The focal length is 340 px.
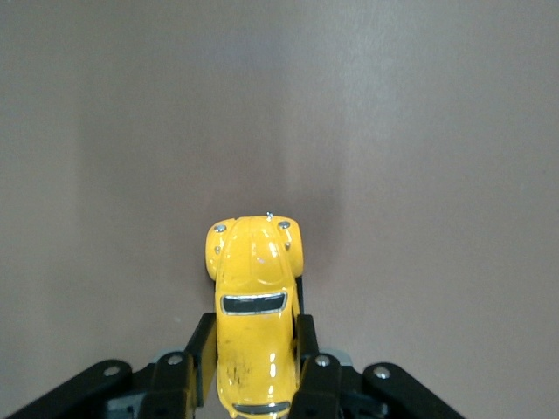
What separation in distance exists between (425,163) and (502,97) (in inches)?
2.05

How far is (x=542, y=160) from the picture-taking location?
0.17m

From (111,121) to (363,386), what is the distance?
0.554ft

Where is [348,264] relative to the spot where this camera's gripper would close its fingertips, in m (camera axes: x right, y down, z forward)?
(0.045, -0.032, 0.012)

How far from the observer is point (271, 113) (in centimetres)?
17.4

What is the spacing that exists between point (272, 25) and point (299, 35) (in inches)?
0.57

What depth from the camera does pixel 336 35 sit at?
17.3 cm

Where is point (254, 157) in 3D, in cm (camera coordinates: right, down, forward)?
(-1.4, -2.8, 17.5)

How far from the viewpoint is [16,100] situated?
0.18 metres

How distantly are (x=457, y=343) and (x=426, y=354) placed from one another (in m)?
0.02

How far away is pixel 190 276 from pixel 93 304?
54 mm

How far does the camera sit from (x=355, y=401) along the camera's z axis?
104 millimetres

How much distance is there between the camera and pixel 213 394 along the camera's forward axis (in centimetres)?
17.9

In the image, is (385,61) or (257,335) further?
(385,61)

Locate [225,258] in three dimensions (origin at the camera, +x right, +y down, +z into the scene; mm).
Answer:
(-25, 21, 149)

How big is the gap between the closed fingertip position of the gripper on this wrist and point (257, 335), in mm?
23

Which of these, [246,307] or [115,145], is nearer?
[246,307]

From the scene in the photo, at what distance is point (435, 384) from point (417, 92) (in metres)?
0.15

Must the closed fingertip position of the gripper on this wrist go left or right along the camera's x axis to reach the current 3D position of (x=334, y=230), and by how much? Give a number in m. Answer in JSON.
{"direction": "right", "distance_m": 0.038}

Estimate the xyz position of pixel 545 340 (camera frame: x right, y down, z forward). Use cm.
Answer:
(13.8, 6.8, 17.5)

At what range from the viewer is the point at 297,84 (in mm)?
174

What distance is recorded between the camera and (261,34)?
173 millimetres

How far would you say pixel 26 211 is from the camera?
17.7 centimetres

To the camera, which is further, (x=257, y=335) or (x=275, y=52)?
(x=275, y=52)

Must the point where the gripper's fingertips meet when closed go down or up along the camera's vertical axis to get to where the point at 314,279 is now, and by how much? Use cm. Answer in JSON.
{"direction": "up", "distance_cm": 2.4}
